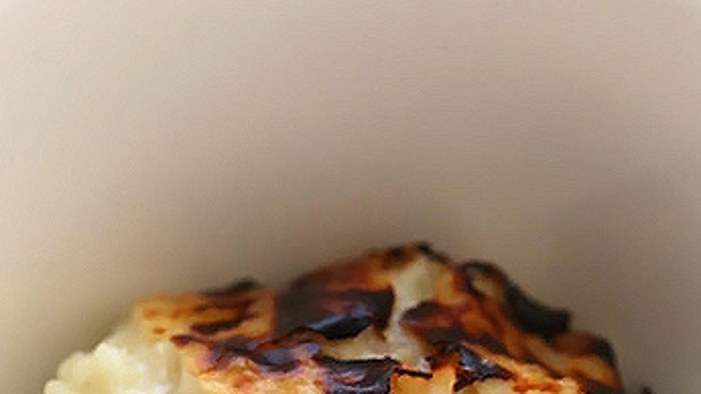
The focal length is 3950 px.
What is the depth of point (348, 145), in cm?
52.4
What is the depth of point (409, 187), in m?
0.525
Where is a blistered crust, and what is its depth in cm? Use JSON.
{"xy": [376, 358], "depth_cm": 49.3}
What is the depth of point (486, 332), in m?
0.500
